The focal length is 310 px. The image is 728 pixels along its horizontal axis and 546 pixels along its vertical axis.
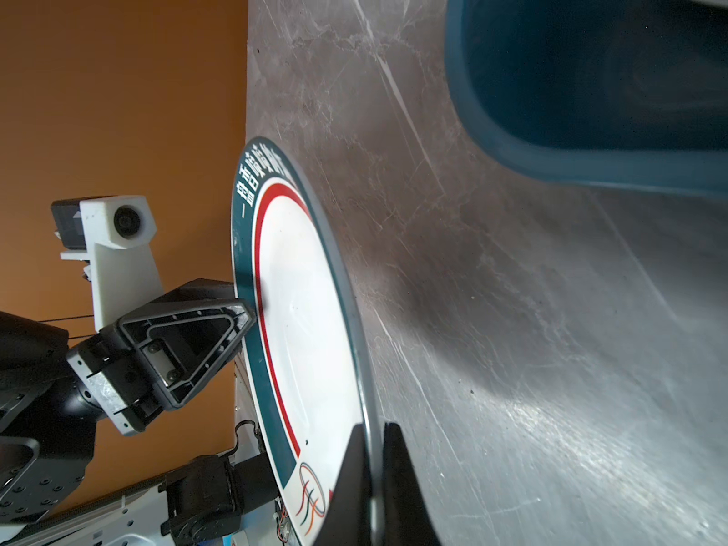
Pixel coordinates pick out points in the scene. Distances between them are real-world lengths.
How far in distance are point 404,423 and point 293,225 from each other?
179 millimetres

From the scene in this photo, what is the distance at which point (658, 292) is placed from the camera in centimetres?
11.5

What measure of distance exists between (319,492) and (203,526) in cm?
33.8

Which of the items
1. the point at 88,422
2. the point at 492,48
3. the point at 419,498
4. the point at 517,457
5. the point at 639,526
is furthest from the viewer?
the point at 88,422

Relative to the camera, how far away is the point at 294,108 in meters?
0.383

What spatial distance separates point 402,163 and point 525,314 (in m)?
0.133

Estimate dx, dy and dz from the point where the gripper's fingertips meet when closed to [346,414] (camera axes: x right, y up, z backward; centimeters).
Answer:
(-1.0, -0.8, -3.6)

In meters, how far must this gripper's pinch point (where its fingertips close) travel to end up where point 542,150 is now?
0.092

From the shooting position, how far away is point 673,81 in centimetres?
10.1

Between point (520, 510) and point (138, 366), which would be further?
point (138, 366)

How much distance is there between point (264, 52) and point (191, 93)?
6.62 inches

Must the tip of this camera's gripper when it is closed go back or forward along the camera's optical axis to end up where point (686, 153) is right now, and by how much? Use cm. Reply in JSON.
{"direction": "back", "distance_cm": 3.9}

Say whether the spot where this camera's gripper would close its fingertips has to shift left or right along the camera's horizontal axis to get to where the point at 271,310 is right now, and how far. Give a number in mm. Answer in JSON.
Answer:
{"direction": "left", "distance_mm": 59}

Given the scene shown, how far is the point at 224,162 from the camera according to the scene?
0.589 meters

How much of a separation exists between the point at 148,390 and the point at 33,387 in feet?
0.268

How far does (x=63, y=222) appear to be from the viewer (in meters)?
0.201

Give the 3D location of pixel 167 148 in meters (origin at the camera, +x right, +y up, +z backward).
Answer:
(-0.339, 0.203, -0.541)

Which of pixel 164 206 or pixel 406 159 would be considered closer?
pixel 406 159

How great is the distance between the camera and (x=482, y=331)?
181 mm

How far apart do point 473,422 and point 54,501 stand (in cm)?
32.2

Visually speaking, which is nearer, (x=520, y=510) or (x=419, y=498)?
(x=419, y=498)

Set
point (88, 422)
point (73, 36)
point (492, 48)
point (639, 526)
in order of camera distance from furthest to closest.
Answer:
point (73, 36), point (88, 422), point (639, 526), point (492, 48)

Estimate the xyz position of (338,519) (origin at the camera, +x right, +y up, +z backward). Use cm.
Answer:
(-0.5, -4.5, -6.2)

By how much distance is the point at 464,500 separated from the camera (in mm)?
201

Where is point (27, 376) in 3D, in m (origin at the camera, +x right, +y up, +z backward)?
(-0.223, -0.064, -0.214)

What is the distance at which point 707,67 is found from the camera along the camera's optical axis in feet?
0.312

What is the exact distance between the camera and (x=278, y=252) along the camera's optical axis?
0.168m
